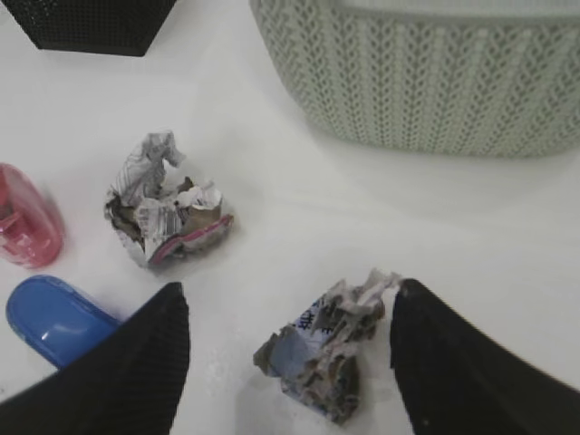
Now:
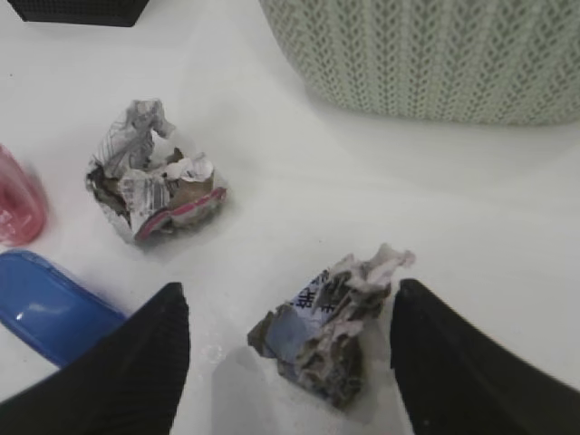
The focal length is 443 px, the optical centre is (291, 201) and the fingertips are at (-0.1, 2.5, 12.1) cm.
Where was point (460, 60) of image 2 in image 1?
[451, 92]
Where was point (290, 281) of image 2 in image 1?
[294, 304]
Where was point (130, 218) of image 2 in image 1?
[144, 244]
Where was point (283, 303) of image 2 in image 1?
[286, 324]
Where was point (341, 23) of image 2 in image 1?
[338, 57]
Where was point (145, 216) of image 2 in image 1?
[158, 241]
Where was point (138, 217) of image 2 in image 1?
[151, 242]
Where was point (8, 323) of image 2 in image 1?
[33, 343]
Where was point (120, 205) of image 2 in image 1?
[135, 232]
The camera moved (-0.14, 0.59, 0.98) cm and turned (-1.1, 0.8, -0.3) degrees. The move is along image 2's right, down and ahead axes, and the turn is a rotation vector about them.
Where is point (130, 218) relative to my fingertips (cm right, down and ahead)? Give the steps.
Same point in image 1: (144, 244)
Lens distortion: small, but the shift is too small to rely on once the turn is undone
Depth by eye ~ 14.7 cm
Right of the camera = (x - centre x) * depth / focal length = (130 - 291) * 14.7 / 443 = -5.3 cm
Down from the camera = (y - centre y) * depth / focal length = (218 - 201) * 14.7 / 443 = 0.6 cm
Offset = (right, down, depth) - fingertips = (-5.3, 0.6, 14.7) - (-0.1, 2.5, 12.1) = (-5.2, -1.9, 2.6) cm
Between the fingers? no
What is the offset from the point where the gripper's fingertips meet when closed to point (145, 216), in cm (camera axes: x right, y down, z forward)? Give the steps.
Same point in image 1: (158, 241)
Lens distortion: small
With the camera's turn undone = (158, 241) rotated by (1.1, -0.8, 0.3) degrees = (151, 232)
Disparity in y = 232 - 216 = 16 px
Pixels from centre = 232 - 201 = 31 px
Depth = (focal length * move down - pixels from centre * move ahead) / disparity = (443 * 0.59 - 31 * 0.98) / 16 = (261.37 - 30.38) / 16 = 230.99 / 16 = 14.4 cm
Right of the camera = (x - centre x) * depth / focal length = (145 - 291) * 14.4 / 443 = -4.7 cm
Down from the camera = (y - centre y) * depth / focal length = (216 - 201) * 14.4 / 443 = 0.5 cm
Offset = (right, down, depth) - fingertips = (-4.7, 0.5, 14.4) - (-0.1, 2.5, 12.1) = (-4.6, -2.0, 2.3) cm
Between the fingers? no
